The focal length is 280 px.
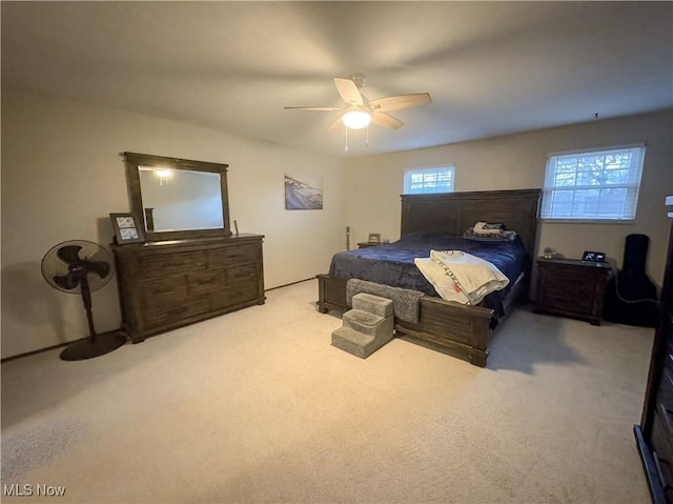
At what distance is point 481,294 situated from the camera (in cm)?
244

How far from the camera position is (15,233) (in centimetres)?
248

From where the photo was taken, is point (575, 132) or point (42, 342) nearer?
point (42, 342)

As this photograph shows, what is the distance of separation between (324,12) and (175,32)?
3.01 feet

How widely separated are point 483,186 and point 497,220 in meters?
0.58

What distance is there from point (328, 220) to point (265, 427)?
14.0 ft

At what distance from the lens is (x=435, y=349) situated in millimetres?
2654

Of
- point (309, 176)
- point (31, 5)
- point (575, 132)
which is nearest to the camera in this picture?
point (31, 5)

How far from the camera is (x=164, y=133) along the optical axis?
10.7ft

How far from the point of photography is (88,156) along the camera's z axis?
110 inches

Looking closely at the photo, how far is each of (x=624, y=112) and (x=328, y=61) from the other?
3.37 meters

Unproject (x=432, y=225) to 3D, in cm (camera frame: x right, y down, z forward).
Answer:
(164, -45, 469)

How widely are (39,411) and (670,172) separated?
6.12 meters

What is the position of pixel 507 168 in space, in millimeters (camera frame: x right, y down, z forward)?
(2508, -1219, 4047)

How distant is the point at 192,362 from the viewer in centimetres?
245

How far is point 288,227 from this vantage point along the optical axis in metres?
4.85

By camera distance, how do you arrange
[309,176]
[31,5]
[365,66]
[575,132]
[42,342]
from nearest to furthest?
[31,5]
[365,66]
[42,342]
[575,132]
[309,176]

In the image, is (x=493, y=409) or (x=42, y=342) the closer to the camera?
(x=493, y=409)

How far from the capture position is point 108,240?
2977 millimetres

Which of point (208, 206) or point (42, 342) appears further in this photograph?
point (208, 206)

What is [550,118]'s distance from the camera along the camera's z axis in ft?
10.6

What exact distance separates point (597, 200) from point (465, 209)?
1534 mm

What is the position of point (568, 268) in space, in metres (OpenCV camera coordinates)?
(2.75, 0.20, 3.28)
